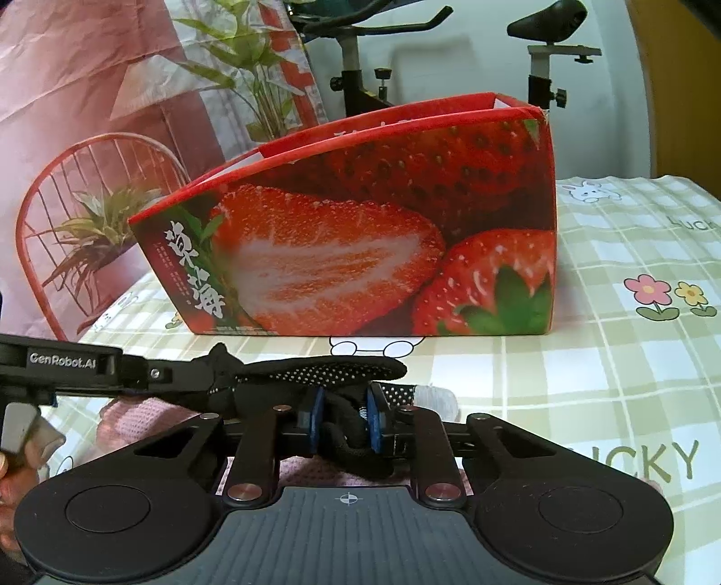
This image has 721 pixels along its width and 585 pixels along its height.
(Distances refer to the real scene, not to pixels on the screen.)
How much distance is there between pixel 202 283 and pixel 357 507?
0.758 ft

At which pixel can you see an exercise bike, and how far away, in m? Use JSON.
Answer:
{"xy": [351, 57], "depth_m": 0.824}

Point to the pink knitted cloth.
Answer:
(134, 416)

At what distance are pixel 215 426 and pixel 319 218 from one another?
12.7 centimetres

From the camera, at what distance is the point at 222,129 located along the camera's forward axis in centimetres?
66.9

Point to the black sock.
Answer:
(355, 443)

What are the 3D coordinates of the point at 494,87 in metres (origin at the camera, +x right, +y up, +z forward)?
(0.507, 0.771, 0.863)

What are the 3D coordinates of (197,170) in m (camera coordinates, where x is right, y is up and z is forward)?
(-0.328, 0.321, 0.649)

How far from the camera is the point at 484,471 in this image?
68 millimetres

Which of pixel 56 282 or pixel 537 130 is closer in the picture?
pixel 537 130

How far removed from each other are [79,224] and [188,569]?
2.212ft

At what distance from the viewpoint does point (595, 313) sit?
170mm

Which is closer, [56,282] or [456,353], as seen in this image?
[456,353]

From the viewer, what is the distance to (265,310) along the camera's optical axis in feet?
0.792

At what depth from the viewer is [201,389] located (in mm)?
160

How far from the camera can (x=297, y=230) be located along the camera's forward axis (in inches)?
7.30

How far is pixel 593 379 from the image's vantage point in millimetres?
137

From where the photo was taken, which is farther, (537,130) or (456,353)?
(456,353)

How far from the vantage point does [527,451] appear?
0.226 feet

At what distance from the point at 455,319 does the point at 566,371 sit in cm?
7.2

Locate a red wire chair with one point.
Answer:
(67, 216)
